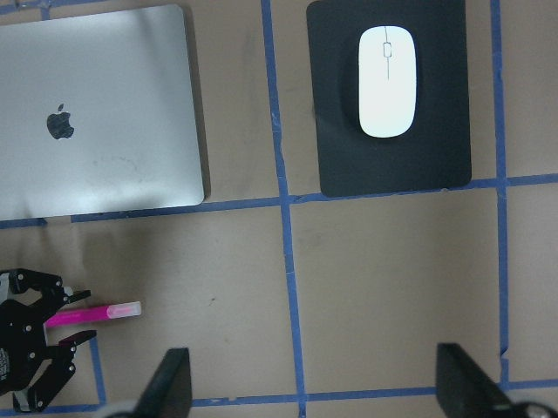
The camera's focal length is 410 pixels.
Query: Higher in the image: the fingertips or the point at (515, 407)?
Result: The fingertips are higher in the image.
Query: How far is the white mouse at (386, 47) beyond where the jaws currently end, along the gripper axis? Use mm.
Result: Around 274 millimetres forward.
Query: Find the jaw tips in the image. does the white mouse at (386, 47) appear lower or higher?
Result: The white mouse at (386, 47) is higher in the image.
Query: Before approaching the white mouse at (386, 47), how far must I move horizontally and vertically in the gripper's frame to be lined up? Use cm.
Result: Move 9.5 centimetres right and 19.3 centimetres up.
